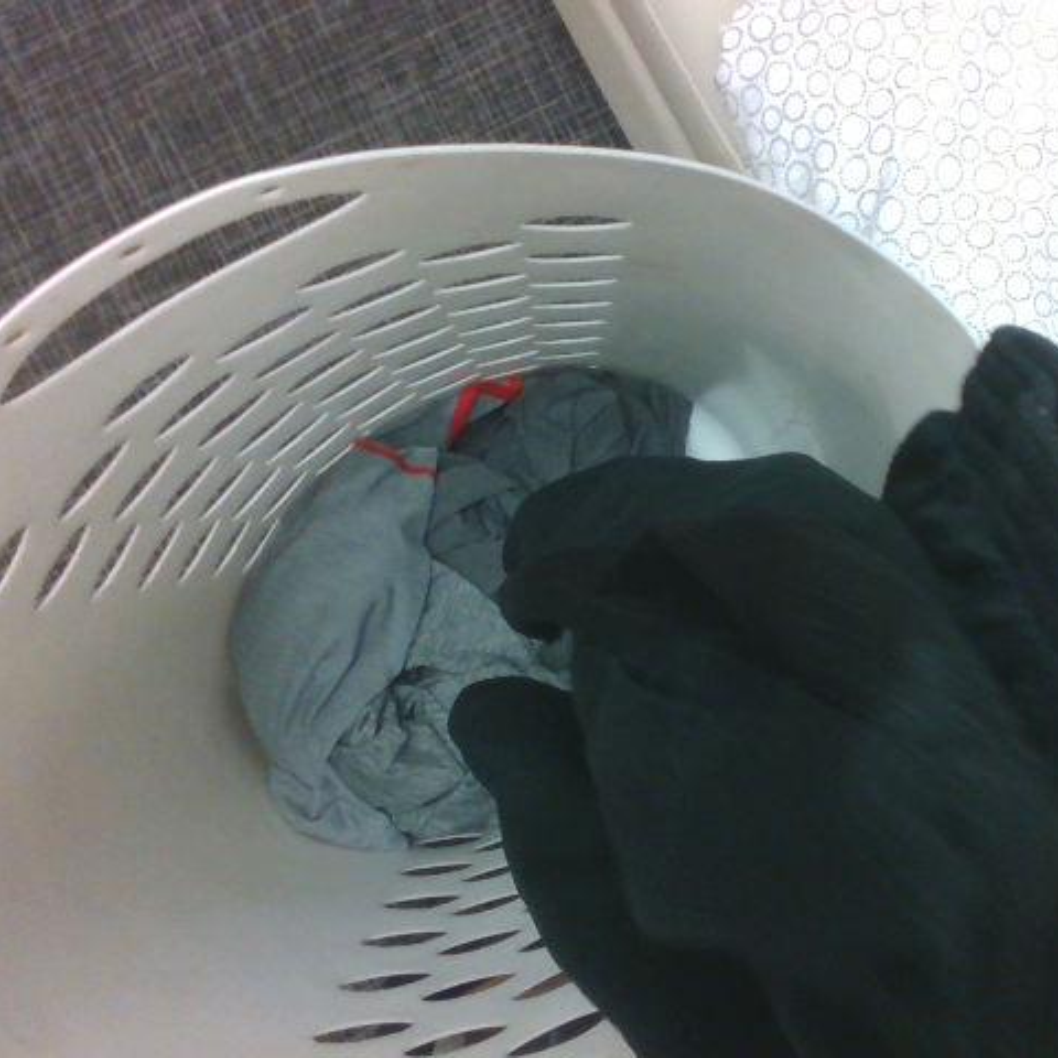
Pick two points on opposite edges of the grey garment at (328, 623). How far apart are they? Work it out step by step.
Actual size ~ 25.8 cm
Endpoints: (307, 831), (345, 458)
Size in pixels = sqrt((345 - 307)**2 + (831 - 458)**2) = 375 px
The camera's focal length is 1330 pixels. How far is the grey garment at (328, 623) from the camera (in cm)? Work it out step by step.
Depth = focal length * actual size / size in pixels = 1330 * 25.8 / 375 = 91.5 cm
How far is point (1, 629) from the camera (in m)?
0.591
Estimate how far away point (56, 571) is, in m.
0.627
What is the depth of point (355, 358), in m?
0.728
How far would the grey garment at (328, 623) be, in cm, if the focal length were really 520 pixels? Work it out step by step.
Depth = focal length * actual size / size in pixels = 520 * 25.8 / 375 = 35.8 cm
